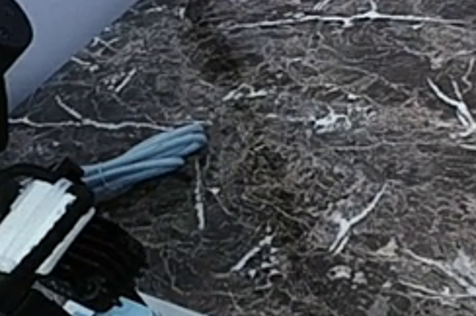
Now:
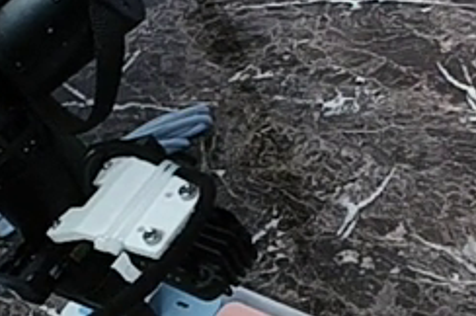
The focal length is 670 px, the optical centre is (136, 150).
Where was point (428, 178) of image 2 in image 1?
[418, 193]
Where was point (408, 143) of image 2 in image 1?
[399, 159]
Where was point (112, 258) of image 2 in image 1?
moved
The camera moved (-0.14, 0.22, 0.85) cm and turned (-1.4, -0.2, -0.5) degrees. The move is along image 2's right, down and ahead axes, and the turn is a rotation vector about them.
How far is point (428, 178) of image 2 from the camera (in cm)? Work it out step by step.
In image 1: (418, 193)
Lens distortion: too large to triangulate
Depth ≈ 43.4 cm
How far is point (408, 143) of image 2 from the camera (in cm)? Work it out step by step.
In image 1: (399, 159)
Lens distortion: too large to triangulate
Depth ≈ 46.6 cm
